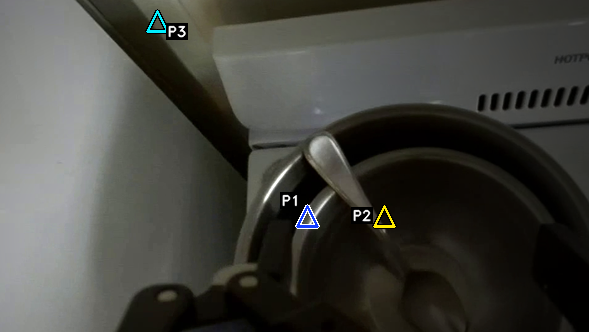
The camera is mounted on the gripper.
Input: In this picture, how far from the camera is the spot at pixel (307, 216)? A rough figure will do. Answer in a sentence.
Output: From the viewpoint of this photo, the spot at pixel (307, 216) is 312 mm away.
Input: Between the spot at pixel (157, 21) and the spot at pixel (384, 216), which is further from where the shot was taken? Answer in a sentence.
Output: Of the spot at pixel (384, 216) and the spot at pixel (157, 21), the one sitting further away is the spot at pixel (157, 21).
